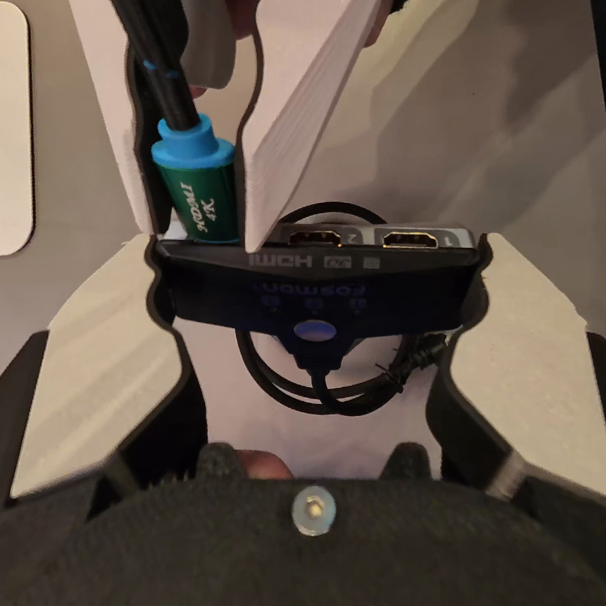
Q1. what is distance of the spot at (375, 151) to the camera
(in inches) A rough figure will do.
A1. 10 inches

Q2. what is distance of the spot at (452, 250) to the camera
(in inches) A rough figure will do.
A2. 4 inches

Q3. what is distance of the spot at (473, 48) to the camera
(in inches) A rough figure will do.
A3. 9 inches

